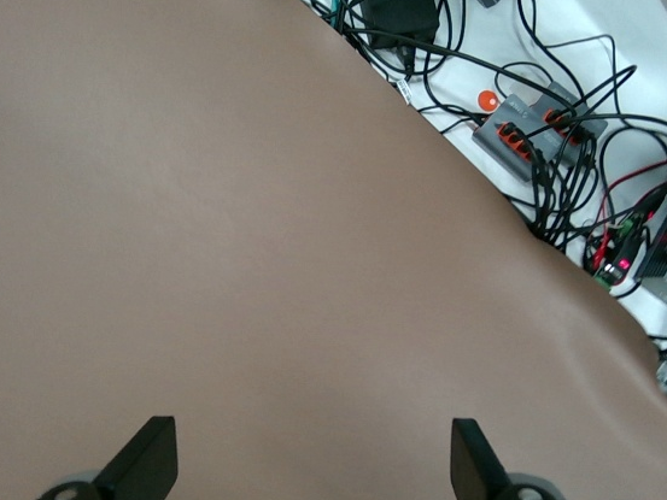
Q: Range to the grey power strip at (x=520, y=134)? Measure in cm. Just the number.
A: 55.3
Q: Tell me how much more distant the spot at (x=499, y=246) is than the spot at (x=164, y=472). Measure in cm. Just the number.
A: 44.6
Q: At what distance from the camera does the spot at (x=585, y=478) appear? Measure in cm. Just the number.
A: 57.8
